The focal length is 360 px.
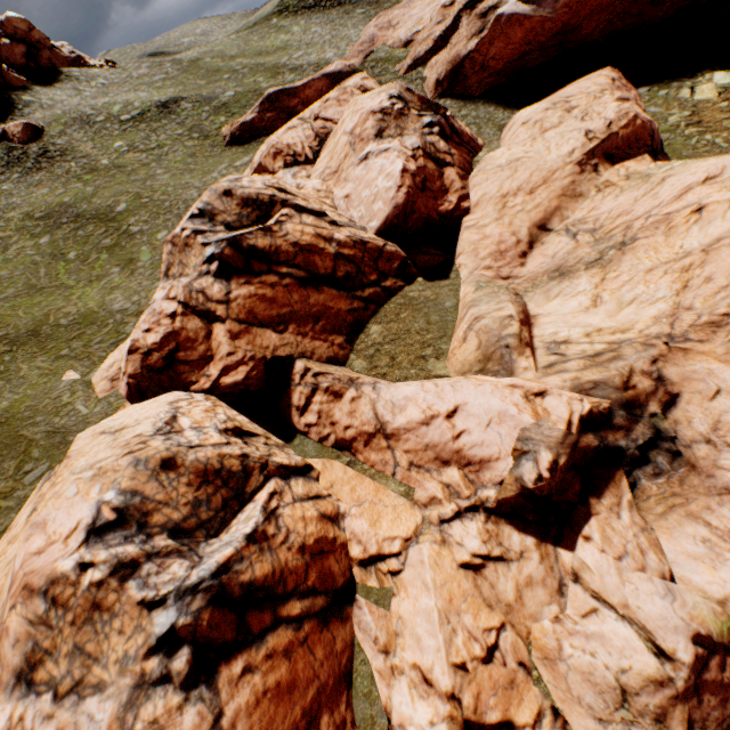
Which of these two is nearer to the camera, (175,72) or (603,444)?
(603,444)

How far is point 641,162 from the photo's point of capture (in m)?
22.0

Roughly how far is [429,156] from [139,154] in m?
34.1

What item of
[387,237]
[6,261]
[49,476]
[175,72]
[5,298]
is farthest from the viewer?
[175,72]

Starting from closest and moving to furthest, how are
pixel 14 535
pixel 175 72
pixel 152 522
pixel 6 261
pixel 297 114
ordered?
pixel 152 522, pixel 14 535, pixel 6 261, pixel 297 114, pixel 175 72

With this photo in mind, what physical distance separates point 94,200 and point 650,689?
48.8 m

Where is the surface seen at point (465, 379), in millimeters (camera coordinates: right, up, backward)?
(4563, -645, -16500)

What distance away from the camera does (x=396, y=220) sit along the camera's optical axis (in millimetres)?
22828

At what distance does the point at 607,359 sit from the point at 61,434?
1065 inches

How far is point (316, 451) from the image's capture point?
1744 cm

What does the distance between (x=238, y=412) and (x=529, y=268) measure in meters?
17.6

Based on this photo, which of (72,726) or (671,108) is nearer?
(72,726)

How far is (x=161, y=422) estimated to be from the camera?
1412 cm

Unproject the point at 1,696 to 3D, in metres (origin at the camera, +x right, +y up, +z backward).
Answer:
(-9.21, -8.40, -9.26)

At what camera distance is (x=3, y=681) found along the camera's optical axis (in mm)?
9352

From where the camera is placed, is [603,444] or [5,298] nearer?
[603,444]

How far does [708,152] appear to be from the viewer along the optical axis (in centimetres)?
2417

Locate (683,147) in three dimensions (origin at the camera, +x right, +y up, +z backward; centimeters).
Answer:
(2173, 1481, -2488)

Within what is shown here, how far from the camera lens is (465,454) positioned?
14.7m

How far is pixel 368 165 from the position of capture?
81.9 feet

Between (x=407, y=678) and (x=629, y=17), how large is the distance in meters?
53.1

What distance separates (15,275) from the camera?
29766mm

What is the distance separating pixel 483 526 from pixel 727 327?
1194 centimetres
